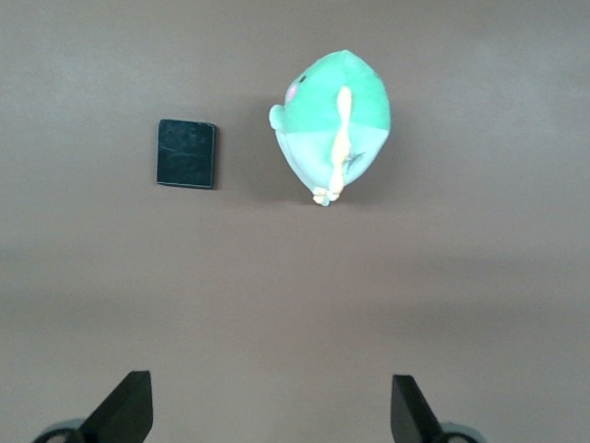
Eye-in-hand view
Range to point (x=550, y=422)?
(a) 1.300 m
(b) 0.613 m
(b)
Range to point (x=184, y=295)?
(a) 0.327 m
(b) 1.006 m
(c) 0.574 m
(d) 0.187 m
(c)
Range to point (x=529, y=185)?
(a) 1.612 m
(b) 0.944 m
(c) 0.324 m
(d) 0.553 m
(d)
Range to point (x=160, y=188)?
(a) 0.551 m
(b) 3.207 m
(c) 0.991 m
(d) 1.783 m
(a)
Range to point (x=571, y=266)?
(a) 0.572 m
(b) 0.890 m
(a)
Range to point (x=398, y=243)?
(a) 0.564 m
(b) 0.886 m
(a)
